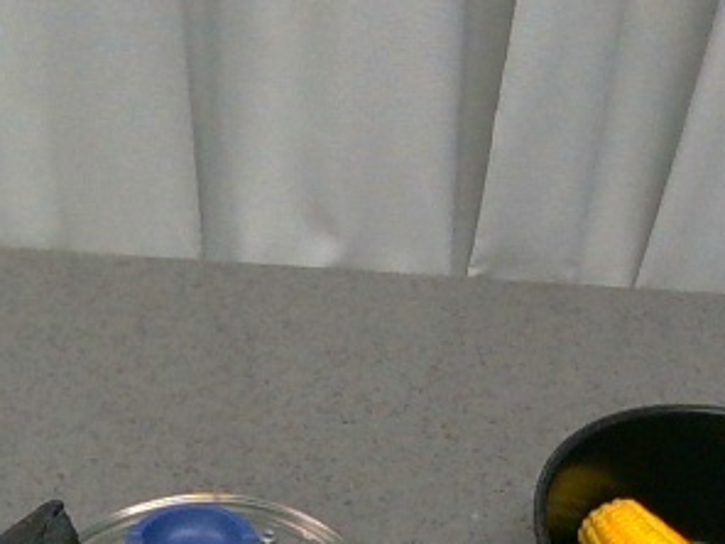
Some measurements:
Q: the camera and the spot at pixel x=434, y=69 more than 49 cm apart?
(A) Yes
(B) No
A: (A)
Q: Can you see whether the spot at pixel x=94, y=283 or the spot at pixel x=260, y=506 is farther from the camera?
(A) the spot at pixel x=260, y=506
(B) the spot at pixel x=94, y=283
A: (B)
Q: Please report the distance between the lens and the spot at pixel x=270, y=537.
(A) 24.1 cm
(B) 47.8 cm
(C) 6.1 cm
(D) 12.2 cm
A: (B)
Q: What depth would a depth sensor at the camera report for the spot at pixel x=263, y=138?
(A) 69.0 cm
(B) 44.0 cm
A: (A)
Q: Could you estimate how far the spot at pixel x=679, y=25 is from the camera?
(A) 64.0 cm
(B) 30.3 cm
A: (A)
